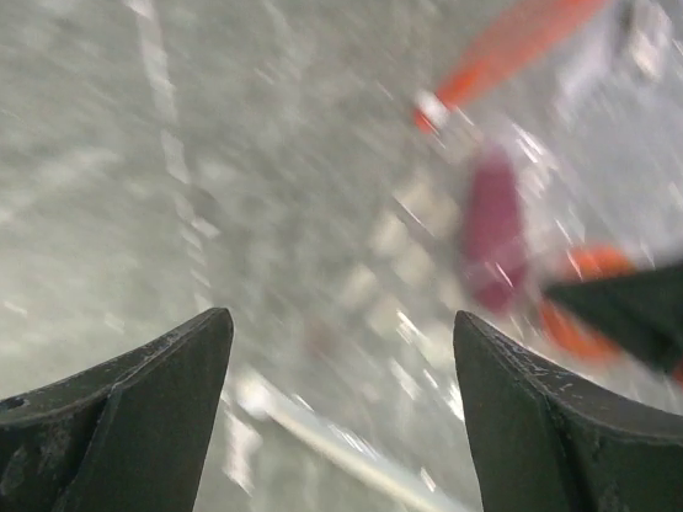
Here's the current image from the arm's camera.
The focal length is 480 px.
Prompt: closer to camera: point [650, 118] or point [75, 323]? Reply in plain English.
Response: Point [75, 323] is closest.

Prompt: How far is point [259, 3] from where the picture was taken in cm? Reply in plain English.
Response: Somewhere near 36.1 centimeters.

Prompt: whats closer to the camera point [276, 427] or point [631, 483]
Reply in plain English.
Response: point [631, 483]

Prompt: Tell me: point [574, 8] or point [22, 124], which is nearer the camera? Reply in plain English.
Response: Point [22, 124], it seems.

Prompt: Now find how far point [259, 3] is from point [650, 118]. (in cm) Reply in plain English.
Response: About 39.7 centimeters apart.

